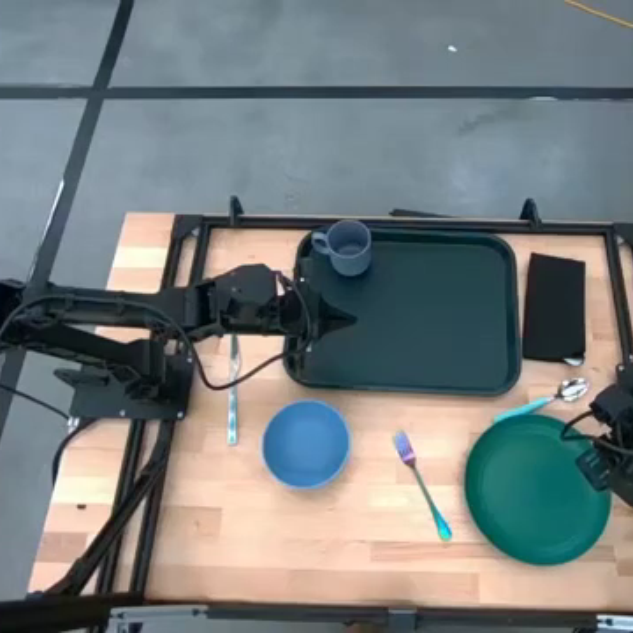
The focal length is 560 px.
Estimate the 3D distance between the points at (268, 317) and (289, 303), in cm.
4.1
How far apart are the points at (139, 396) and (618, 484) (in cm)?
76.0
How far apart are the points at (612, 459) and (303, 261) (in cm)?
54.2
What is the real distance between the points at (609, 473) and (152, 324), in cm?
67.1
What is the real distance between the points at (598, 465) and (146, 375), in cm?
70.3
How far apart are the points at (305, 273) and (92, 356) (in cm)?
33.7
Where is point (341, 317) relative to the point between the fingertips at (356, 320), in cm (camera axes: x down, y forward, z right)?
-0.6, -1.5, -2.1
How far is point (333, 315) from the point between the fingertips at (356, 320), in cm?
4.1
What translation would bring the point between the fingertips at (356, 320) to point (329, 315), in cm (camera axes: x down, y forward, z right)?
-0.8, -1.9, -4.0
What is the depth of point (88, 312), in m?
0.715
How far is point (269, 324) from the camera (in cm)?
81.7
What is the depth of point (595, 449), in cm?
80.2
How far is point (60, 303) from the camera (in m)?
0.702
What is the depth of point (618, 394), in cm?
81.1
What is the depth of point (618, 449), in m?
0.810
